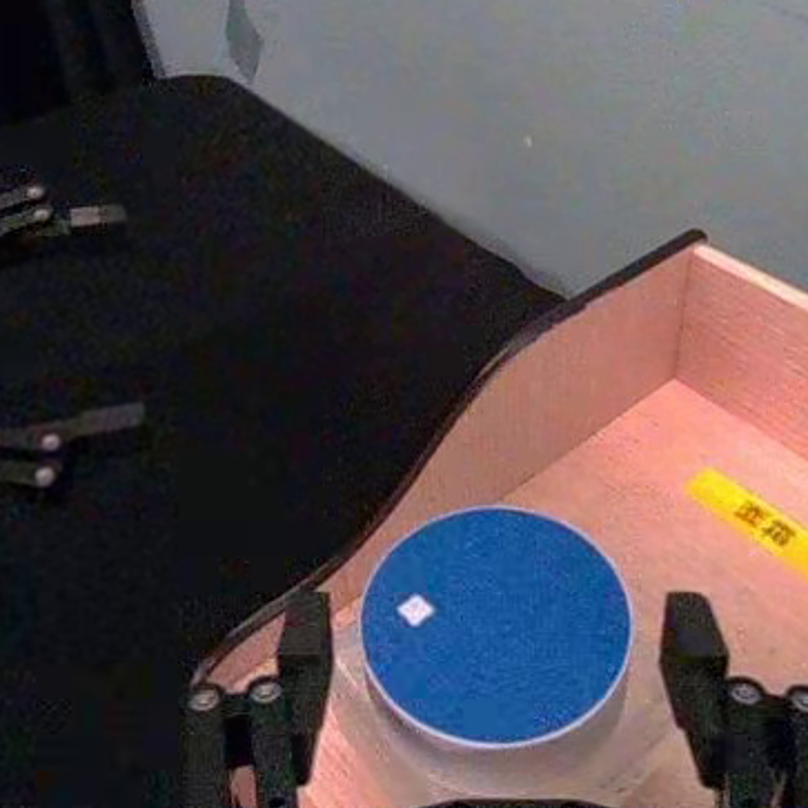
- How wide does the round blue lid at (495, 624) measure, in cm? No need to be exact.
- Around 5 centimeters across.
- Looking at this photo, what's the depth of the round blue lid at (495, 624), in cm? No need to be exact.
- 15 centimeters from the camera.
